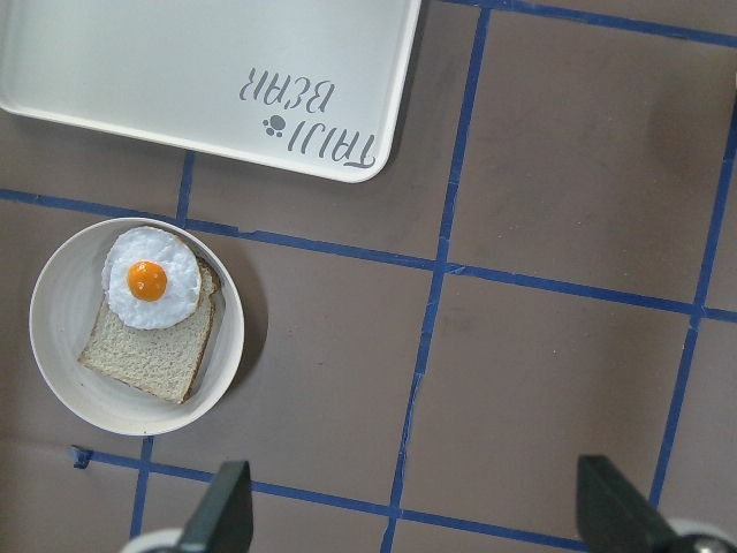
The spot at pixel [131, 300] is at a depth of 18.6 inches.
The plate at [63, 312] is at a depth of 19.5 inches.
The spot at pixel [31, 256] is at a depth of 19.9 inches.
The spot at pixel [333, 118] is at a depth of 18.9 inches.
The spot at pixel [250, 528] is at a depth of 5.7 inches.
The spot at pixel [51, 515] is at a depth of 20.6 inches.
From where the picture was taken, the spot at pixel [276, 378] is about 19.8 inches away.
